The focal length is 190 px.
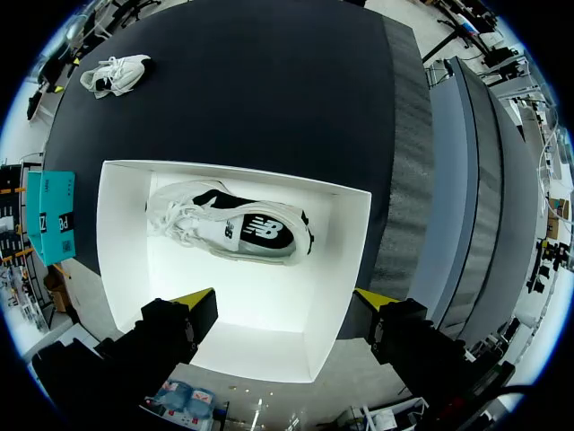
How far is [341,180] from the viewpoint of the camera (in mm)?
327

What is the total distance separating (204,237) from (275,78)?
0.32 metres

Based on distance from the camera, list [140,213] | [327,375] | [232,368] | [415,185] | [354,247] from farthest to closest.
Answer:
[327,375] > [415,185] > [140,213] > [232,368] > [354,247]

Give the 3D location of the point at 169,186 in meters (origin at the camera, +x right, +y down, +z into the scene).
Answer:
(-0.200, -0.059, 0.281)

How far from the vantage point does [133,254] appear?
28.2 centimetres

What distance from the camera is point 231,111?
30.7 centimetres

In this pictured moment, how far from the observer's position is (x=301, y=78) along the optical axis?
30.1 centimetres

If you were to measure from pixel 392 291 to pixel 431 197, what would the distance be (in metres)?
0.23

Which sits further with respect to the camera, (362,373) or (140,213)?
(362,373)

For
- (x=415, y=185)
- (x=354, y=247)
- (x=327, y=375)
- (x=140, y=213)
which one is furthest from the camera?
(x=327, y=375)

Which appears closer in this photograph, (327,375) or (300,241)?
(300,241)

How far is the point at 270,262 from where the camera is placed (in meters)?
0.26

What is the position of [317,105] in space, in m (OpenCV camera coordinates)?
(0.060, -0.217, 0.309)

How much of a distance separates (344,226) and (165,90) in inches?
18.64

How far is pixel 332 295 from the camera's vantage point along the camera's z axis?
25.6cm

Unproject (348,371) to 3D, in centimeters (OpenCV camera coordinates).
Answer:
(18.1, 43.3, 39.3)

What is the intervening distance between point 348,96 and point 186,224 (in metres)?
0.38

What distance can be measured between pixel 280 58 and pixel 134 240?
1.564 ft

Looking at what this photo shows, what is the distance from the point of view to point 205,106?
303 mm

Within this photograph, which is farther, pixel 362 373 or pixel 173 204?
pixel 362 373

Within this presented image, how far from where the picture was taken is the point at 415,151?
1.062 ft

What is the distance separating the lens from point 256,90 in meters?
0.30

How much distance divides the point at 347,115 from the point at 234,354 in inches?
19.40
